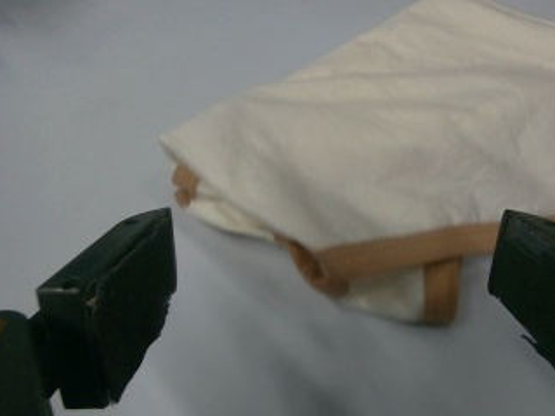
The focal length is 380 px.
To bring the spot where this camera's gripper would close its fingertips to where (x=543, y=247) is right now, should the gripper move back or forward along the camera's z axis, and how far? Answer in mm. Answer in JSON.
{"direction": "back", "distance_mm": 39}

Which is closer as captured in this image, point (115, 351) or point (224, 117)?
point (115, 351)

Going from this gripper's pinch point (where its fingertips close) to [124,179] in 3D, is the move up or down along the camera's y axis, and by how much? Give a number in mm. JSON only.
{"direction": "up", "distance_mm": 21}

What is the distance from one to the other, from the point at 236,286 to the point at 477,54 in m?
0.19

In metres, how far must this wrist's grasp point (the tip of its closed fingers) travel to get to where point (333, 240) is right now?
0.04

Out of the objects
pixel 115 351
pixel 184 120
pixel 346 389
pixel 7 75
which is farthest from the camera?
pixel 7 75

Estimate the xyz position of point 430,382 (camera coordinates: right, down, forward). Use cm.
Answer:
(5.1, 5.8, 12.4)

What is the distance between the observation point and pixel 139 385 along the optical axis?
0.13 meters

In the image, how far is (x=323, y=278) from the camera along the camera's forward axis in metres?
0.14

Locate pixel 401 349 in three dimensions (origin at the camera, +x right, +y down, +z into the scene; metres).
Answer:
(0.044, 0.050, 0.131)

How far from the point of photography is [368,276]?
0.428 feet

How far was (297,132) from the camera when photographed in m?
0.17

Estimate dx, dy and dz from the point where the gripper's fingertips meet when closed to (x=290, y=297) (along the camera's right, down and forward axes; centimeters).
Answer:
(-0.9, 2.8, 3.4)

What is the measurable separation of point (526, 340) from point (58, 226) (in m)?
0.20

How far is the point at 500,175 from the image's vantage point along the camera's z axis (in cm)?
16.9

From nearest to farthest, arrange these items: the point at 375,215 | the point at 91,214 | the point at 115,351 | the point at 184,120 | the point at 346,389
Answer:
1. the point at 115,351
2. the point at 346,389
3. the point at 375,215
4. the point at 91,214
5. the point at 184,120

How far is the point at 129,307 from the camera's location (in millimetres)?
72

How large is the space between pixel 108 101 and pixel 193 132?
0.09m

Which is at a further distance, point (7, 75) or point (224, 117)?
point (7, 75)

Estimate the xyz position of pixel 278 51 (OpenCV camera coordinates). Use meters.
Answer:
(0.001, -0.102, 0.244)

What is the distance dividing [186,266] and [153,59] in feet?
0.52

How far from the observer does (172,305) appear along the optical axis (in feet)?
0.49

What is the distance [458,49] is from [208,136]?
0.16 m

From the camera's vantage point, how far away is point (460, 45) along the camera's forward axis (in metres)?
0.22

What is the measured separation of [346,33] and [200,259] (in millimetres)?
183

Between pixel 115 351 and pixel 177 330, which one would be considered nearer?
pixel 115 351

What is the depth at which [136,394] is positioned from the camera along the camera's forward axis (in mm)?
132
